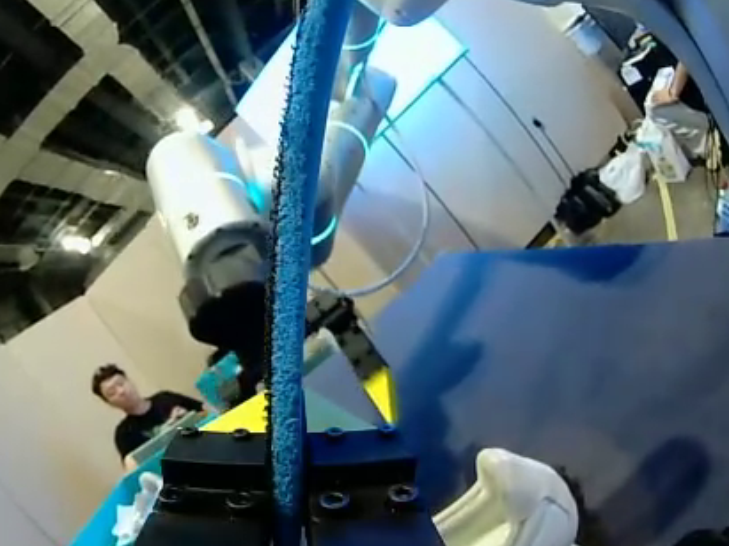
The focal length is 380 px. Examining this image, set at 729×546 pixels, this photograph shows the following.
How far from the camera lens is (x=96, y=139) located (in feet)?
12.771

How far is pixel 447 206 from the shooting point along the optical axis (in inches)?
87.02

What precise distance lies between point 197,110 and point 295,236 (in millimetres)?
6026

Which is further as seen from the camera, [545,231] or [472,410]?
[545,231]

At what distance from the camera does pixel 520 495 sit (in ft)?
0.506

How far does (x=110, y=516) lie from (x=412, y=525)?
0.771 metres

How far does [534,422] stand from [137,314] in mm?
2686

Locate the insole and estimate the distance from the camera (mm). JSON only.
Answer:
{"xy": [304, 133], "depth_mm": 58}

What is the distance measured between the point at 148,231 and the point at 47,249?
444.1 cm

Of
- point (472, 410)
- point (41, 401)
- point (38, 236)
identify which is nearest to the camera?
point (472, 410)

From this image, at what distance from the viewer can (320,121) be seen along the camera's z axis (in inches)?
2.31

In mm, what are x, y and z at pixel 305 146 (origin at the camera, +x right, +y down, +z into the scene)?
(-9, -21, 59)

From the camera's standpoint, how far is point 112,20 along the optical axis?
8.702 feet

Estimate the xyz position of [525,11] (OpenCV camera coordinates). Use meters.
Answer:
(1.275, -1.797, 2.035)

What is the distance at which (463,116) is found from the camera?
2.136 meters

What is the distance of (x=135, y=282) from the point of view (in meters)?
2.296

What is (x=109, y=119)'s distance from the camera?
12.611 feet

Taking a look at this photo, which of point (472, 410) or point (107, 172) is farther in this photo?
point (107, 172)
